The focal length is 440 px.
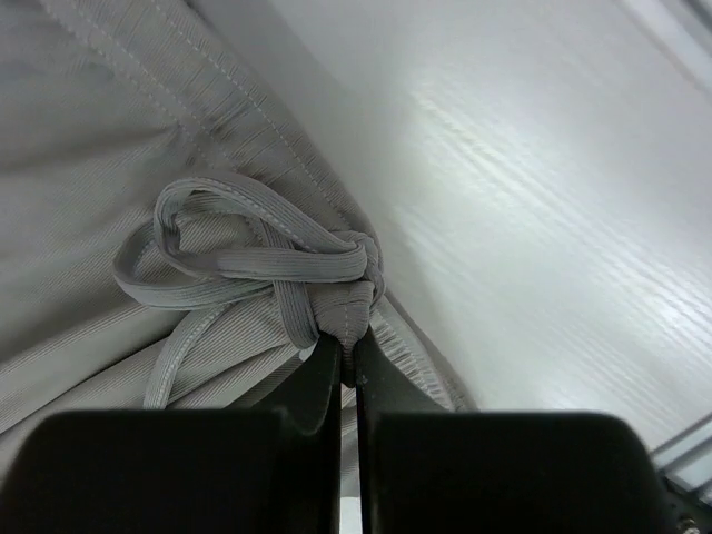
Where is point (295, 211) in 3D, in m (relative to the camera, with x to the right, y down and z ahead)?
(-0.021, -0.020, 0.155)

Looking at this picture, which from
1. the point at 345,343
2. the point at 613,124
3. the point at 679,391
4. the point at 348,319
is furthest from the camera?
the point at 679,391

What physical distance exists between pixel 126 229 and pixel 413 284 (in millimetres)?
122

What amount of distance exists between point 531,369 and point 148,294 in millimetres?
180

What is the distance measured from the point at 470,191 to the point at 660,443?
0.188 metres

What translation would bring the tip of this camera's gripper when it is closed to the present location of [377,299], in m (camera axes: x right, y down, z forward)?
(0.012, -0.007, 0.034)

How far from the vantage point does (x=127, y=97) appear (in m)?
0.158

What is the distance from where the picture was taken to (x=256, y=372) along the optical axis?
18.2 centimetres

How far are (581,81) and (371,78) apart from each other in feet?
0.253

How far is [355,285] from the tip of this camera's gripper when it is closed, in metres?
0.017

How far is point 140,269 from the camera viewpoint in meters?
0.176

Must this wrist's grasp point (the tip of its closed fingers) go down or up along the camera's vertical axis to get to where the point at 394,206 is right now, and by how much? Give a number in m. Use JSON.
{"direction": "up", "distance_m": 0.046}

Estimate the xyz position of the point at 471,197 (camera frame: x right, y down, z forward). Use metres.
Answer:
(0.048, -0.029, 0.178)

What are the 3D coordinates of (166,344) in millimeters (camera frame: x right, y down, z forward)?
(-79, 32, 182)

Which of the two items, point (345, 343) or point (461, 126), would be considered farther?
point (461, 126)

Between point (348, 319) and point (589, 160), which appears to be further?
point (589, 160)

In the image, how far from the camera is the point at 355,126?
166 mm

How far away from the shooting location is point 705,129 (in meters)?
0.165

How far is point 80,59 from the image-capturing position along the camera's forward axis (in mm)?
153

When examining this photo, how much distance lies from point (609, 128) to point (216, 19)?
0.150 m

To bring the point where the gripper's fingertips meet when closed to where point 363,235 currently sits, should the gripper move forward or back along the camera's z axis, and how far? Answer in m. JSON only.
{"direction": "forward", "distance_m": 0.024}

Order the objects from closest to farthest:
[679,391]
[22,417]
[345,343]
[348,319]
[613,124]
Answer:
[345,343], [348,319], [613,124], [22,417], [679,391]

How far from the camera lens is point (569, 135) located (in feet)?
0.546

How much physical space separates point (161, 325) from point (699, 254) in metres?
0.237

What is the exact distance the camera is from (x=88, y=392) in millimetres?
190

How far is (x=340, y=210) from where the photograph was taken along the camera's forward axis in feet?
0.575

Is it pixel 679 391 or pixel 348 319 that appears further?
pixel 679 391
